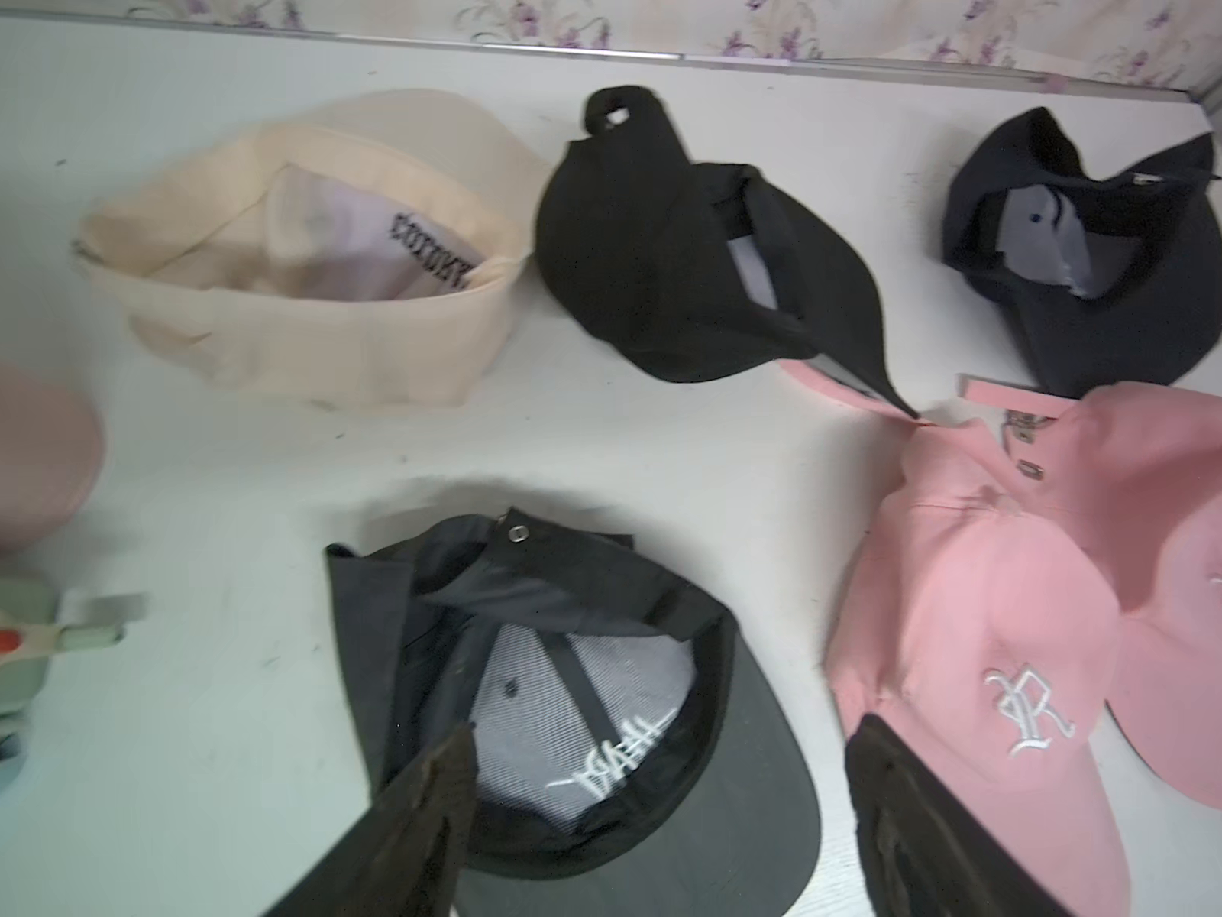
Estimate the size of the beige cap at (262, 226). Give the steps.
Real span ≈ 21.6 cm
Edges: (109, 200), (519, 271)
Span in the image = √((519 − 109)² + (271 − 200)²) = 416 px
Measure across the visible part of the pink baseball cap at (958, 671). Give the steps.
Real span ≈ 16.2 cm
Edges: (829, 676), (1114, 666)
Span in the image = √((1114 − 829)² + (676 − 666)²) = 285 px
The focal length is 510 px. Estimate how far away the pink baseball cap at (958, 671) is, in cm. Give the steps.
Depth = focal length × real span / span in the image = 510 × 16.2 / 285 = 29.0 cm
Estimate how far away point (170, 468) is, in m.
0.286
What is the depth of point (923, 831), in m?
0.071
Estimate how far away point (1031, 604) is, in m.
0.298
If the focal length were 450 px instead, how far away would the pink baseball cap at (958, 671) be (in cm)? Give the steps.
Depth = focal length × real span / span in the image = 450 × 16.2 / 285 = 25.6 cm
